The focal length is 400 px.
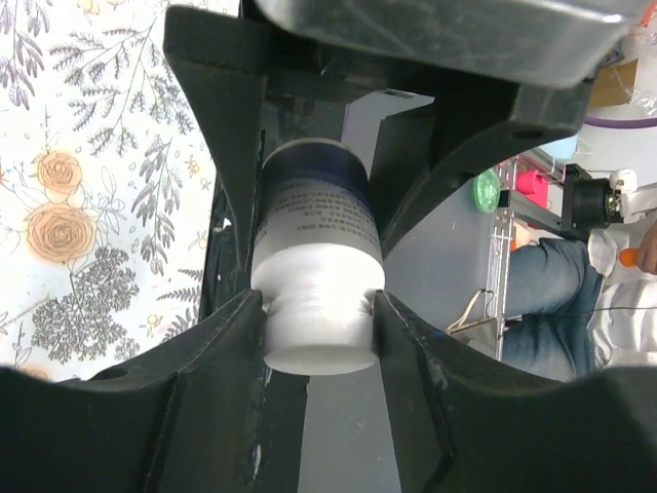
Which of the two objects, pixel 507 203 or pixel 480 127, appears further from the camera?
pixel 507 203

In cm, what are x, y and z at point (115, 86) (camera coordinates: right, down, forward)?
(-15.1, -12.0, 29.3)

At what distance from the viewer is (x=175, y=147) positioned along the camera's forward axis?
324mm

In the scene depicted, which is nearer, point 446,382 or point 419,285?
point 446,382

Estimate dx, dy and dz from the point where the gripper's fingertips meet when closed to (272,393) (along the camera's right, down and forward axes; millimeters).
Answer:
(-46, 123, 244)

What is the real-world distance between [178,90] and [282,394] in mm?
295

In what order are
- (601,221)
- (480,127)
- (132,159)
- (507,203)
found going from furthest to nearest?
(601,221)
(507,203)
(132,159)
(480,127)

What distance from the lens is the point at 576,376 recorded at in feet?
2.795

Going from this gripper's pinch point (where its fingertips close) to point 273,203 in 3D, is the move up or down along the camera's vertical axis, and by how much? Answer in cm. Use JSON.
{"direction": "up", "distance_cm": 3.6}

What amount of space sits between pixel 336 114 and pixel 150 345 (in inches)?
11.60

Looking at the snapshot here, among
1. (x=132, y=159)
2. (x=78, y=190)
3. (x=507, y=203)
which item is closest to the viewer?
(x=78, y=190)

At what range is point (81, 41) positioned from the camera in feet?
0.912

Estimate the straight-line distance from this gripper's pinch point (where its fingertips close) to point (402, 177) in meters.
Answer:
0.055

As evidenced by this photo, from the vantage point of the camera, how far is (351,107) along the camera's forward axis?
45.6cm

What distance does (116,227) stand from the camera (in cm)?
29.7

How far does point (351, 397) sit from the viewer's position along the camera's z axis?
0.470 metres

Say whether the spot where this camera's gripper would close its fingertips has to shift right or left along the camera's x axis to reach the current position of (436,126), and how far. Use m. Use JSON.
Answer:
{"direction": "right", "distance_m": 0.039}

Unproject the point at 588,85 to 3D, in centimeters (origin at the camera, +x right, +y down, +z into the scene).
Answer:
(6.3, -3.9, 9.4)

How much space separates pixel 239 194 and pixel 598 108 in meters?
2.299

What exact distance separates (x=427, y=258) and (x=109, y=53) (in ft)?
1.436

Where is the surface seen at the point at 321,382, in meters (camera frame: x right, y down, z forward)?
(0.001, 0.144, 0.438)

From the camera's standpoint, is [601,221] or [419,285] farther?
[601,221]

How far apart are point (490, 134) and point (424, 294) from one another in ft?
1.568

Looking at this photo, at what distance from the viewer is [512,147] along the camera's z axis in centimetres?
11.2

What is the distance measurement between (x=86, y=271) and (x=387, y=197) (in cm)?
23.2

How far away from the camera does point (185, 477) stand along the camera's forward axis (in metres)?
0.073

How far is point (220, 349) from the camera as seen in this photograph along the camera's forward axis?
3.57 inches
